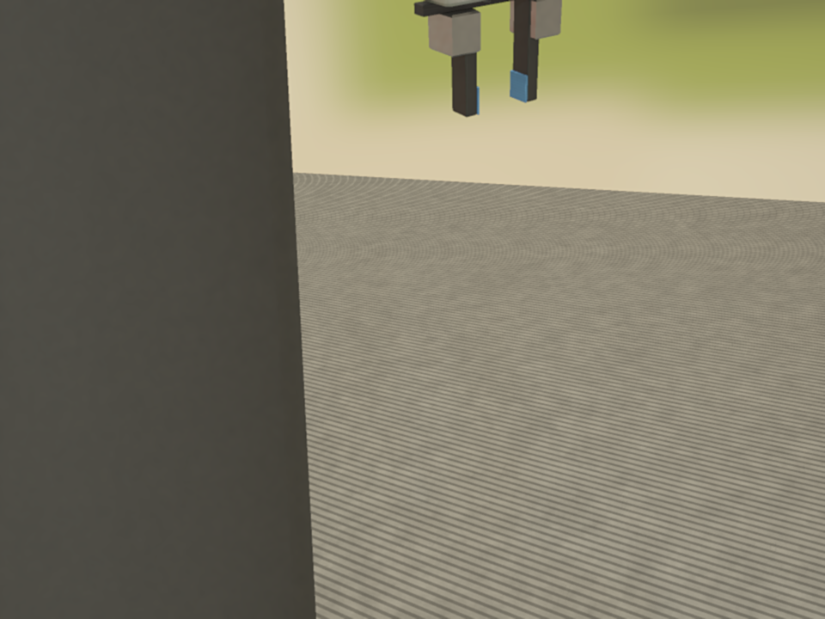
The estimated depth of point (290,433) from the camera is 0.4 ft.
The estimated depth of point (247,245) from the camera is 0.4 ft.
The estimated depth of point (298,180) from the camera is 18.4 ft.
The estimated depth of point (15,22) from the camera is 0.3 ft.
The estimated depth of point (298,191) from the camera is 17.4 ft.
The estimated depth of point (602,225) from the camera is 12.8 ft.
